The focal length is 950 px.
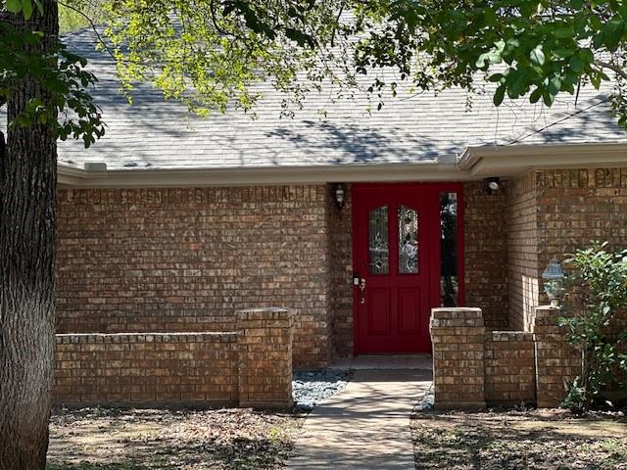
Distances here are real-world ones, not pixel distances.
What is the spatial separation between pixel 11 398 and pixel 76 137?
5.93 ft

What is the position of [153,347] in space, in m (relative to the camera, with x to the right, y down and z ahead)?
(-1.68, 1.18, 9.97)

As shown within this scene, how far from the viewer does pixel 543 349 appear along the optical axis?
31.6 ft

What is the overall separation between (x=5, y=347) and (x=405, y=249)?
8.28 m

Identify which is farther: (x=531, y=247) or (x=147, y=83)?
(x=147, y=83)

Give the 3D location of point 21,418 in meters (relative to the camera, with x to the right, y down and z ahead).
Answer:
(-1.96, 1.23, 6.38)

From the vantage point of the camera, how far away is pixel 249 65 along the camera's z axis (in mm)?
11953

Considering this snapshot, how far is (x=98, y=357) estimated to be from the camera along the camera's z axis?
1006 cm

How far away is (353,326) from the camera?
542 inches

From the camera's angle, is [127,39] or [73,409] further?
[127,39]

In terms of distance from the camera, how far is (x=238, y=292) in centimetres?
1269

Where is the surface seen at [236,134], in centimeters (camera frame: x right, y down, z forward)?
(-106, -139, 1316)

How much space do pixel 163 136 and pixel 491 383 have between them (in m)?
6.00

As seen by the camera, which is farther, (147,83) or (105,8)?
(147,83)

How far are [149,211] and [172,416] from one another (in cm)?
400

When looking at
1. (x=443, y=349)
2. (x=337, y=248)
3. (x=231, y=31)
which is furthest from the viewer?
(x=337, y=248)

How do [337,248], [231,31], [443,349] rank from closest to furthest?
[443,349] → [231,31] → [337,248]

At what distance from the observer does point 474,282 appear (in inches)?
541

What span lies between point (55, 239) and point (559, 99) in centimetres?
868

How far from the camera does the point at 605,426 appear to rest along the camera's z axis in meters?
8.88

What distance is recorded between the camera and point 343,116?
13820 millimetres

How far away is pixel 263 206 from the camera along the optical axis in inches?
498

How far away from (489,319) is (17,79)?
921cm
